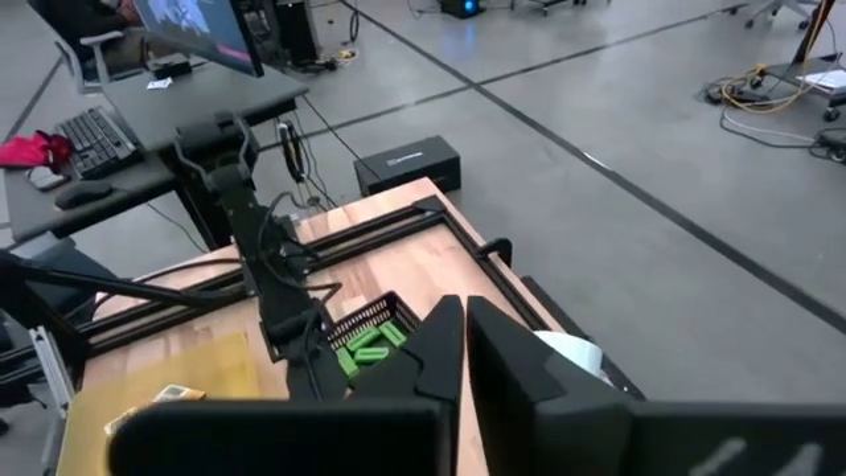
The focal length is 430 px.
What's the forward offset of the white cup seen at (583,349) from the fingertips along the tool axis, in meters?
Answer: 0.320 m
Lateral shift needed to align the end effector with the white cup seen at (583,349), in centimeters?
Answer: right: 17.4 cm
